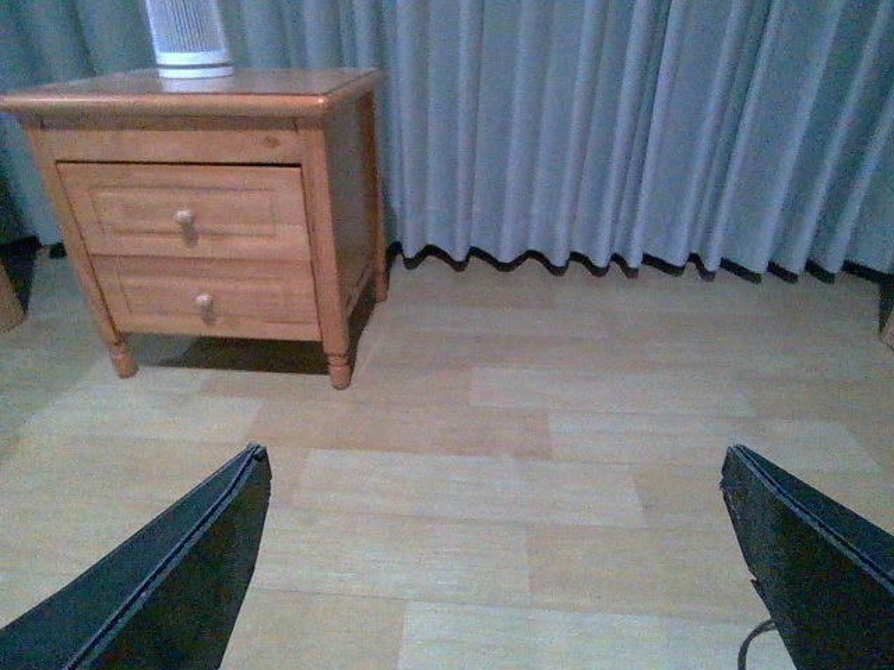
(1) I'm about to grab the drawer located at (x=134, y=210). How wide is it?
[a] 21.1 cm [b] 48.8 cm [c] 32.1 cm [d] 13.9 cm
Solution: d
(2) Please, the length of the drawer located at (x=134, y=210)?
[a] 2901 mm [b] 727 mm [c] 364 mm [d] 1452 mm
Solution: c
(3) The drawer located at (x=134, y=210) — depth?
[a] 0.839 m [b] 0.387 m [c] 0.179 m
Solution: a
